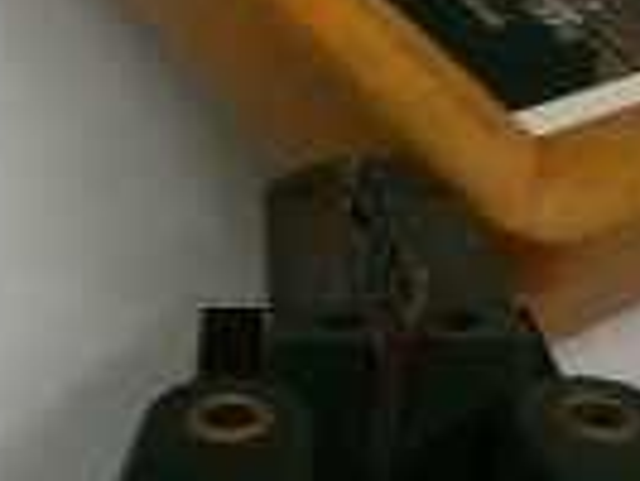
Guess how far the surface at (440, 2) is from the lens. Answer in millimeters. 137 mm
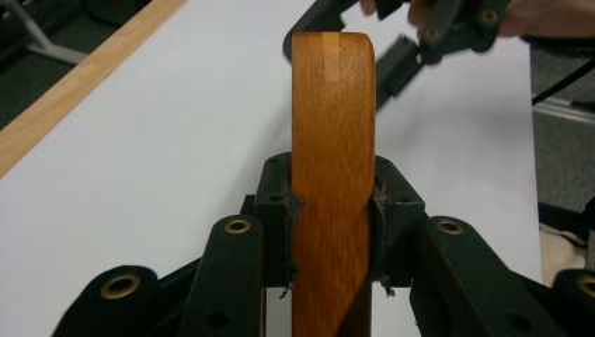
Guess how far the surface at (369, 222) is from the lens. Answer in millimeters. 83 mm
